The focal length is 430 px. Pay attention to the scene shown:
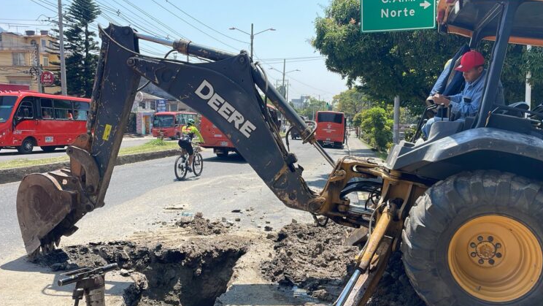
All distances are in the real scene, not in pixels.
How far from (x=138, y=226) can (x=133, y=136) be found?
38807 mm

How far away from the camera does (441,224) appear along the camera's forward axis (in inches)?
125

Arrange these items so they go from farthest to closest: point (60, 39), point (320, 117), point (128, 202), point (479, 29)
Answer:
point (320, 117)
point (60, 39)
point (128, 202)
point (479, 29)

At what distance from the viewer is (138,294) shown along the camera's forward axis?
14.7 feet

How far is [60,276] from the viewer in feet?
14.4

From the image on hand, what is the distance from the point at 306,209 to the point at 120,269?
7.34 ft

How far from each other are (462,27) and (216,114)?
2990mm

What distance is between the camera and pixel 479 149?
3.12 m

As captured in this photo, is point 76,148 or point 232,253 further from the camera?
point 232,253

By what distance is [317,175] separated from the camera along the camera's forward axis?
14057mm

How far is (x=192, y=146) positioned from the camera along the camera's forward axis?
1290 centimetres

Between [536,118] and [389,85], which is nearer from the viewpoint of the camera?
[536,118]

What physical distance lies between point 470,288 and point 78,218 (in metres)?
3.92

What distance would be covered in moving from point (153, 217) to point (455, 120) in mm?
5218

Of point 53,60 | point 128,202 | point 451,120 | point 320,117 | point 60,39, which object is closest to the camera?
point 451,120

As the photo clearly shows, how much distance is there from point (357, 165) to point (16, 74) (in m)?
64.7

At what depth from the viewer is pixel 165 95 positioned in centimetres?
481

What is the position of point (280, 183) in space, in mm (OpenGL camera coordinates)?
(90, -302, -4282)

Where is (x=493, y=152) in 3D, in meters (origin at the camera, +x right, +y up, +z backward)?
(1.68, 0.01, -3.29)

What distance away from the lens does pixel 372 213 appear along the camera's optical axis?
3.89 m

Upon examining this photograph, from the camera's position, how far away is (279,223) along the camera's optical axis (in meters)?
7.14

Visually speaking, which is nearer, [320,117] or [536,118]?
[536,118]

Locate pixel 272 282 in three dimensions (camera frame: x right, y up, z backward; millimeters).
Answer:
(12, -1366, -4566)
